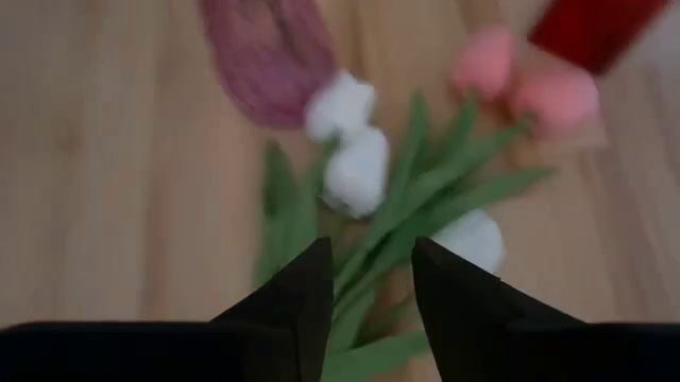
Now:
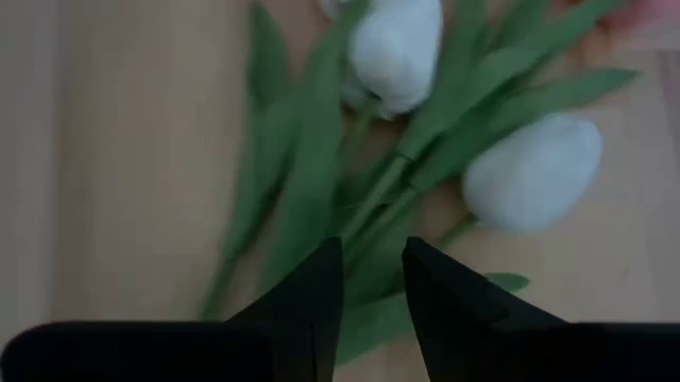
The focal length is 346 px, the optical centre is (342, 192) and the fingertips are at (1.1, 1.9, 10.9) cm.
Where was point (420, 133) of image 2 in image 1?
[375, 231]
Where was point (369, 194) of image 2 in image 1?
[342, 272]
